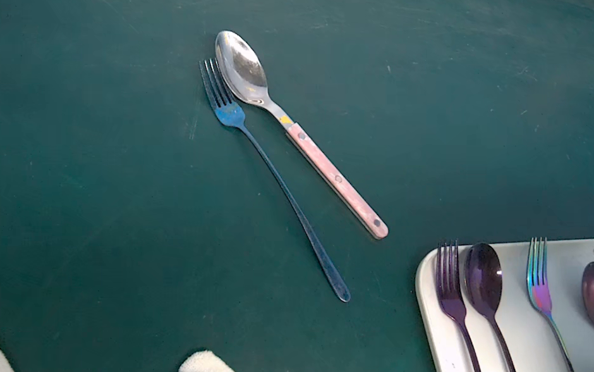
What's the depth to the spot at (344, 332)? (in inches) About 12.1 inches from the camera.
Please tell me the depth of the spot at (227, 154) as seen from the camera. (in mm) About 330 millimeters from the camera.
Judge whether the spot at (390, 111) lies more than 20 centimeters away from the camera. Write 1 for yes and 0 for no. 1
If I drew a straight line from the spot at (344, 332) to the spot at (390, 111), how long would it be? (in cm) Estimated: 20.3 centimeters.
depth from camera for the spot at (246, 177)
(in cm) That's 32.7 centimeters.
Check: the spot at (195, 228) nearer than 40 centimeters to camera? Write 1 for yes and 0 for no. 1
